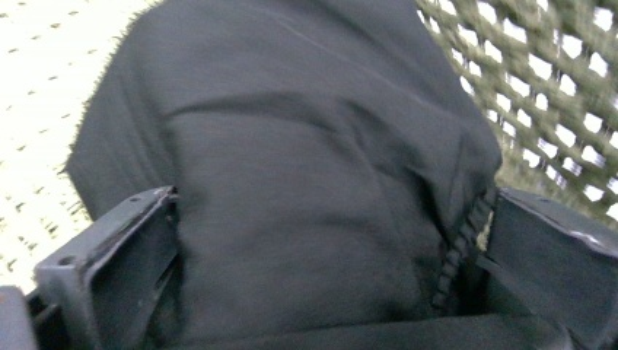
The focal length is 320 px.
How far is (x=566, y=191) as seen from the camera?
16.3cm

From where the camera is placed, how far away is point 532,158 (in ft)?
0.554

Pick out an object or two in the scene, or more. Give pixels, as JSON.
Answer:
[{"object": "black garment", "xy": [292, 181]}]
